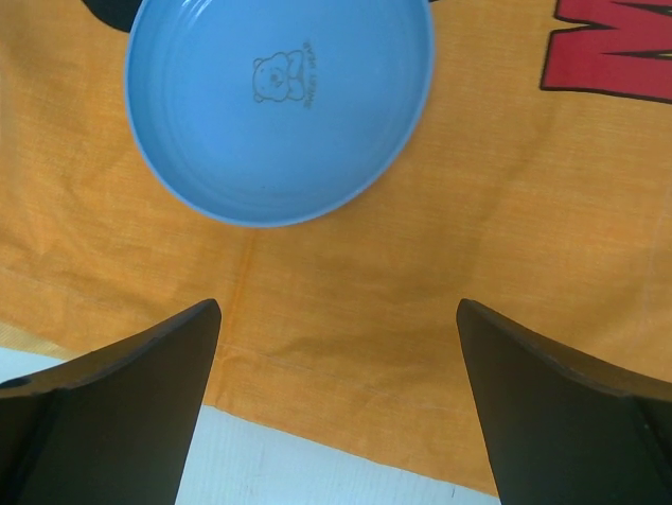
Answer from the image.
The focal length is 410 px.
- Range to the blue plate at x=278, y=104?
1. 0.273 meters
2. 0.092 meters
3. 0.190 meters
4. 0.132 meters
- 1. 0.273 meters
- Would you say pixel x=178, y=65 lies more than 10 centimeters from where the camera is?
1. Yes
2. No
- 1. Yes
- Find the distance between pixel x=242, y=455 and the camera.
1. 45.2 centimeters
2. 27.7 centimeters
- 2. 27.7 centimeters
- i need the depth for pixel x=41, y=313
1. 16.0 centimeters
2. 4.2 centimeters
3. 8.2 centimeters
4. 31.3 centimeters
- 4. 31.3 centimeters
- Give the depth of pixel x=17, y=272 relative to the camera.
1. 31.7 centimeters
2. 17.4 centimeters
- 1. 31.7 centimeters
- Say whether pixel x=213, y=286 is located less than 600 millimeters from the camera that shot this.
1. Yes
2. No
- 1. Yes
